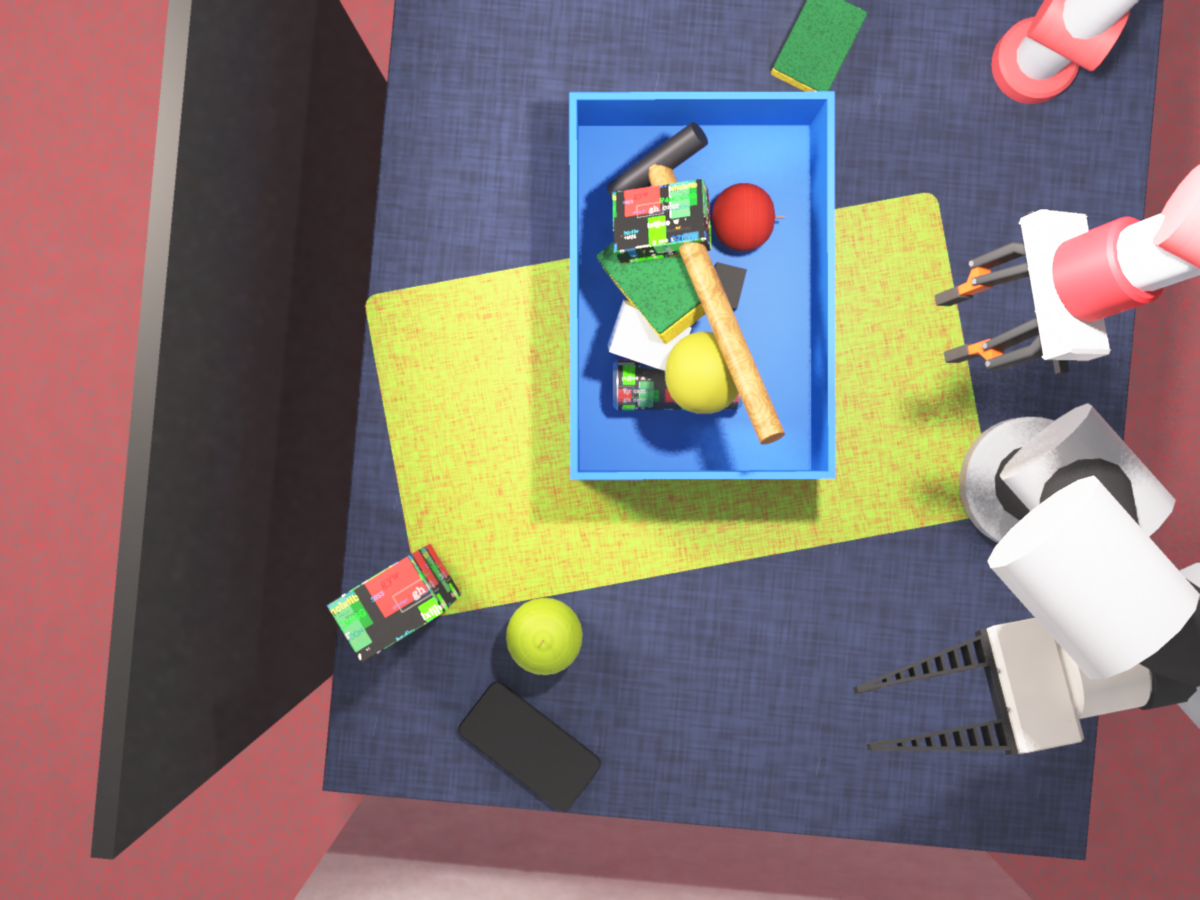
The surface at (x=532, y=615) is how far from the camera in metres? Tell me briefly.
=> That's 1.49 metres.
Between the box at (x=660, y=220) and the hammer at (x=708, y=281), what's the distance in metres? Tell me briefly.
=> Somewhere around 0.08 metres.
Work out how far the phone at (x=529, y=746) is from the camera's viewpoint. Answer in metres. Tell me briefly.
=> Somewhere near 1.54 metres.
